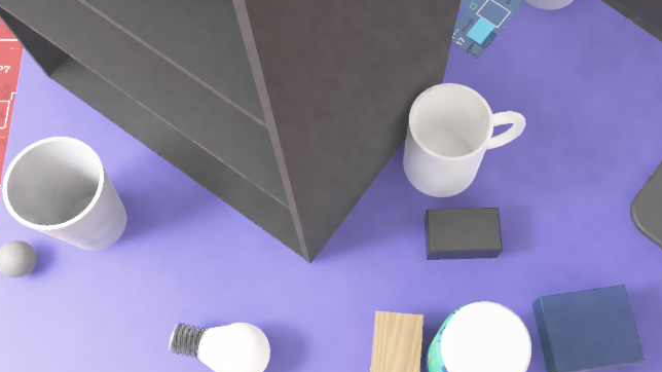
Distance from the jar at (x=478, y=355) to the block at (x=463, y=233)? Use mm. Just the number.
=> 146
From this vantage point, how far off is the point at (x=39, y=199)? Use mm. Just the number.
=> 646
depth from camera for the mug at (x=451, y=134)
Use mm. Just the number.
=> 709
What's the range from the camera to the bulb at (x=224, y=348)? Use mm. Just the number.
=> 609
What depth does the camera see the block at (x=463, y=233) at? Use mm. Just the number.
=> 650
